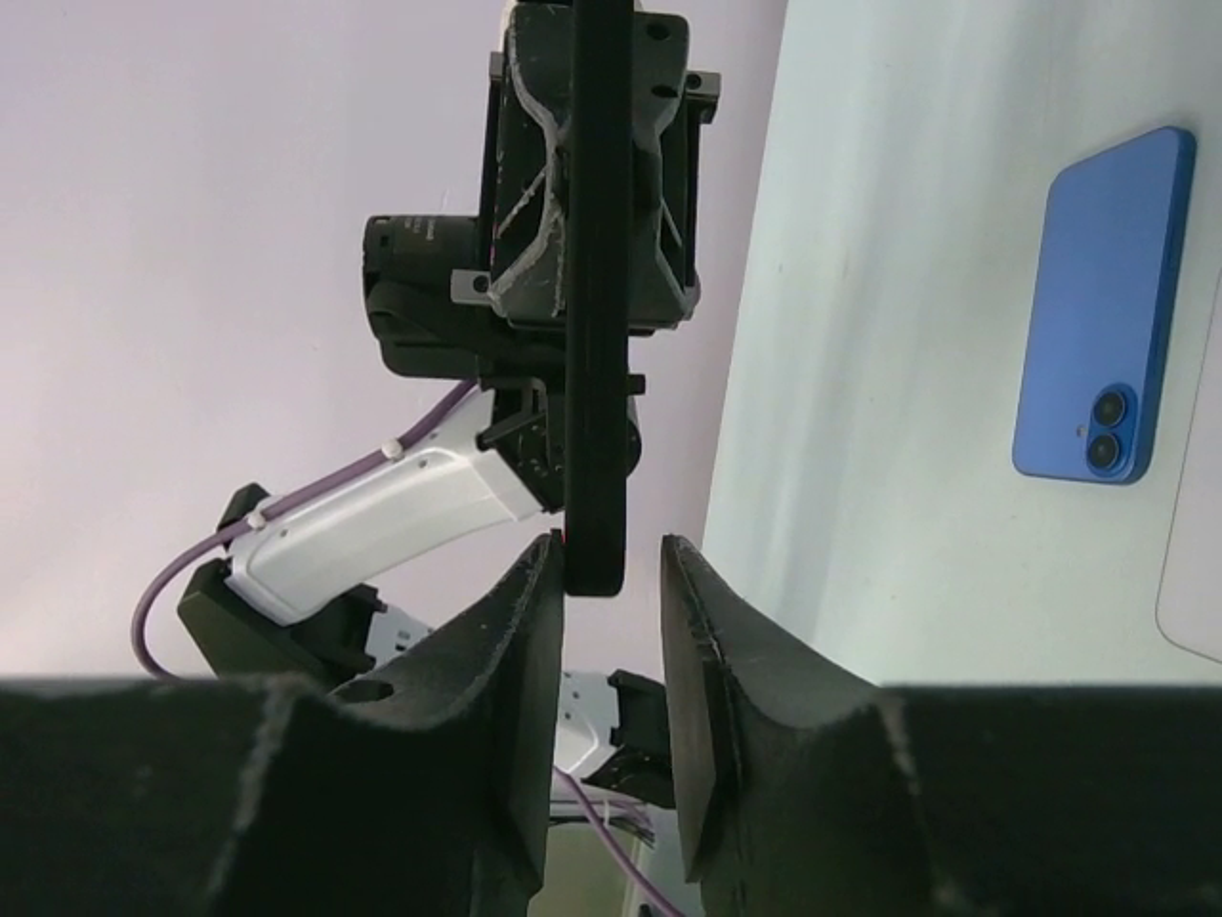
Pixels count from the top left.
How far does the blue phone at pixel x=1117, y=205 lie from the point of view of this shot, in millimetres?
315 millimetres
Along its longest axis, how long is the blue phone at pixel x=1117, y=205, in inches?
5.7 inches
